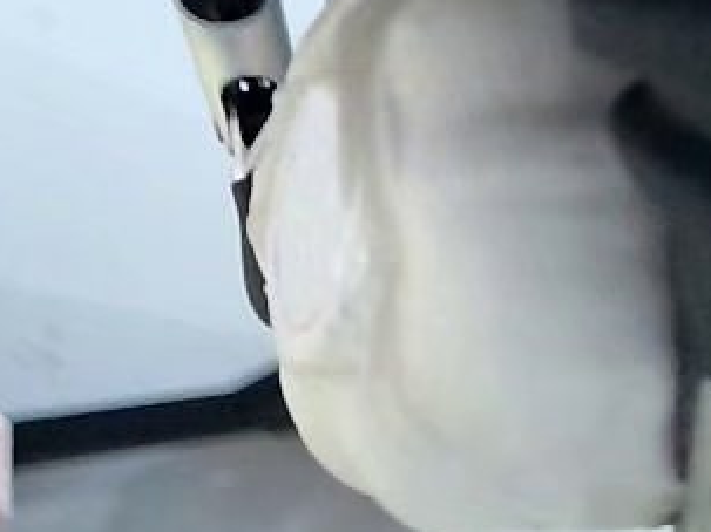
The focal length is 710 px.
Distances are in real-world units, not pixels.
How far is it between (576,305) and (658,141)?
20mm

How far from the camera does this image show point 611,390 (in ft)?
0.244

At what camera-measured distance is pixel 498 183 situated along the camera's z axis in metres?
0.071

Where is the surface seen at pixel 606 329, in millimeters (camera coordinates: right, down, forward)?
(27, 7, 72)

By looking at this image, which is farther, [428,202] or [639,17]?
[428,202]

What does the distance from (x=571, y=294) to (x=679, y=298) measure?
0.43 inches

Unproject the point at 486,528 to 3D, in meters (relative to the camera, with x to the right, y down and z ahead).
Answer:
(0.017, 0.033, 0.086)

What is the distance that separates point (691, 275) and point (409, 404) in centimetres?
3.6

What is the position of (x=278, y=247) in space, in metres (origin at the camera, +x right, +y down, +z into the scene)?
(-0.009, -0.002, 0.092)

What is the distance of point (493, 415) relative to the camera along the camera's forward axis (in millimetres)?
78

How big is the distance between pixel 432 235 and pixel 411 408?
0.022 meters

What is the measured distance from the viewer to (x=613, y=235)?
2.76 inches

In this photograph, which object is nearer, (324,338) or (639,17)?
(639,17)

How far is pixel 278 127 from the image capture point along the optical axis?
9.1cm

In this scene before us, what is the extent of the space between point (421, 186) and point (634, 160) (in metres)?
0.022

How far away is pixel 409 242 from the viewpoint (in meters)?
0.078

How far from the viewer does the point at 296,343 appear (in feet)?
0.305

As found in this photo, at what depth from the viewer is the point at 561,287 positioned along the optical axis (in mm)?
72

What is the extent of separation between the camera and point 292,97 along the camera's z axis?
0.287ft

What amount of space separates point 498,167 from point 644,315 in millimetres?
22
